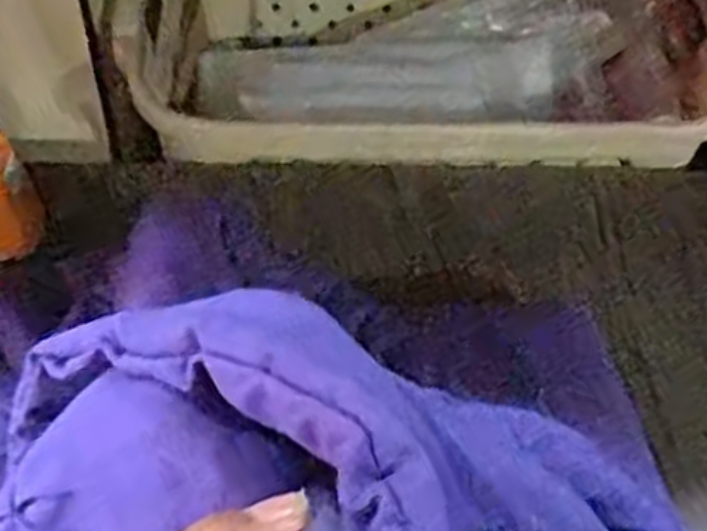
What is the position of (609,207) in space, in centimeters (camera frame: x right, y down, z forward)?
(21.7, -5.0, 81.4)

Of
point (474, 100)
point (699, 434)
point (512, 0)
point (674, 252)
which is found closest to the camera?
point (699, 434)

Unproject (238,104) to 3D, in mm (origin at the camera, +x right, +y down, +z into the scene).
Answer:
(-106, -150, 897)

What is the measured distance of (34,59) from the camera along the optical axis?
88.9 centimetres

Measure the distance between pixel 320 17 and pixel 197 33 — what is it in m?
0.147

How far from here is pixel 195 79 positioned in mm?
1015

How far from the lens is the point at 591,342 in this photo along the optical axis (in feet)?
2.174

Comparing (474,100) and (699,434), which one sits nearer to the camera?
(699,434)

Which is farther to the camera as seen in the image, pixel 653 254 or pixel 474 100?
pixel 474 100

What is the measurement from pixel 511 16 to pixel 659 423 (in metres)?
0.501

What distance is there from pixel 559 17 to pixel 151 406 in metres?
0.765

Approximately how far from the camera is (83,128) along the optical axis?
0.938 m

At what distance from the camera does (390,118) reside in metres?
0.891

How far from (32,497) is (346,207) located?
0.418m

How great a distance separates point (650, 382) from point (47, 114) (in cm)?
59.7

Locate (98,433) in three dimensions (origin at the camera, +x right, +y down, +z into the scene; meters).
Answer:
(-0.102, 0.067, 0.396)

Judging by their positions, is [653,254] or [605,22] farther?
[605,22]

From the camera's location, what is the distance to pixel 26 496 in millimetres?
392

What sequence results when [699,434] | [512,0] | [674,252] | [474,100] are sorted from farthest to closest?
[512,0]
[474,100]
[674,252]
[699,434]

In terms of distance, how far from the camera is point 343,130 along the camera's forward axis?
2.784ft

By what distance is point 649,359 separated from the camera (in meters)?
0.738

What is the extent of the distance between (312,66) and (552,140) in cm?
25.9

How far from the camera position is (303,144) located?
842mm
